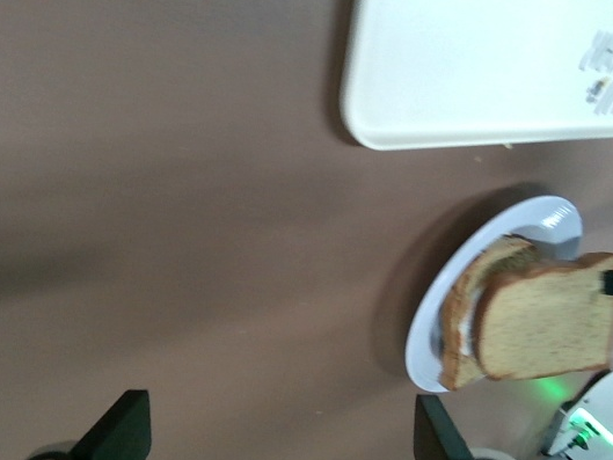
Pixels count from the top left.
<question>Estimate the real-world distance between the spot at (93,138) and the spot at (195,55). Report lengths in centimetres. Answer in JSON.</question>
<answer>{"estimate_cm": 6.3}</answer>
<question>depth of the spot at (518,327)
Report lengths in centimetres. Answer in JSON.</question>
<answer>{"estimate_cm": 39.8}</answer>
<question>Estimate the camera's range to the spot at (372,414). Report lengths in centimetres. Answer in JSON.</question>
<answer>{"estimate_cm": 46.7}</answer>
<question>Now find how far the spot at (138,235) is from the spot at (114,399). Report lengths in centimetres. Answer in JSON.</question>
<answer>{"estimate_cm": 12.1}</answer>
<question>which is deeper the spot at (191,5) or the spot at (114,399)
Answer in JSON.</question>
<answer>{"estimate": "spot at (114,399)"}</answer>
